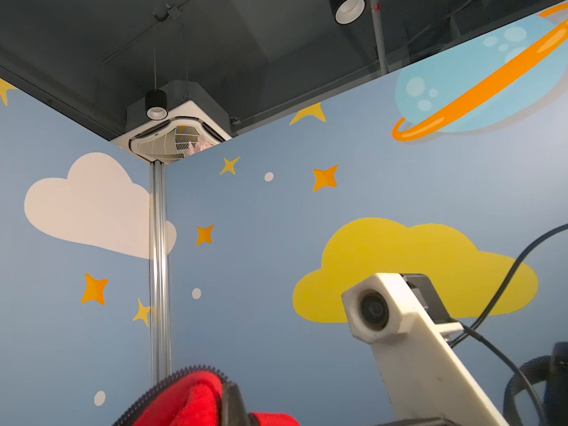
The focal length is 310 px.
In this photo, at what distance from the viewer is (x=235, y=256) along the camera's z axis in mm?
674

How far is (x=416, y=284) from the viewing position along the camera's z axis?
0.201 m

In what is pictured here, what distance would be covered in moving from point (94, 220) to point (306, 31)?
211.8 centimetres

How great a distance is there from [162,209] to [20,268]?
348 mm

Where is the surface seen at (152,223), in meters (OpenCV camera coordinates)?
(-0.323, 0.027, 0.718)

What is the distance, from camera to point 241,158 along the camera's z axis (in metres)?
0.708

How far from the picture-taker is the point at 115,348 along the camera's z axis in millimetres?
565

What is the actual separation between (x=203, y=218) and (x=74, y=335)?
0.344m

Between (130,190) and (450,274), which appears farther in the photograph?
(130,190)

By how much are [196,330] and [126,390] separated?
17.6cm

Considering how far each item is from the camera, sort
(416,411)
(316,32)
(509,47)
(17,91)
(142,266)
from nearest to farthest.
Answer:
1. (416,411)
2. (17,91)
3. (509,47)
4. (142,266)
5. (316,32)

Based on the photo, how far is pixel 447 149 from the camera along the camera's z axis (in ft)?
1.966

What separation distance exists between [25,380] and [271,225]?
0.494m

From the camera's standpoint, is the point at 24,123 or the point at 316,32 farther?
the point at 316,32

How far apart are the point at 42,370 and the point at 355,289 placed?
518 millimetres

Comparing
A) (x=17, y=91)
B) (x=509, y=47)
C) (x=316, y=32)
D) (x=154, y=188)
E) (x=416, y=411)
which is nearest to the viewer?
(x=416, y=411)

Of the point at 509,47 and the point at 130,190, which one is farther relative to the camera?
the point at 130,190

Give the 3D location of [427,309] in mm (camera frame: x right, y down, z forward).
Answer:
(75, 49, 193)

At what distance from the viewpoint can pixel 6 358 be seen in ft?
1.247

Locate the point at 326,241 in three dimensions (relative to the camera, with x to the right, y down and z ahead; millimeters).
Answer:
(72, 52, 628)

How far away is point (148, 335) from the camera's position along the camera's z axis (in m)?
0.650

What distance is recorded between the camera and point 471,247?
1.859 ft

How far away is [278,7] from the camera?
2.040 meters
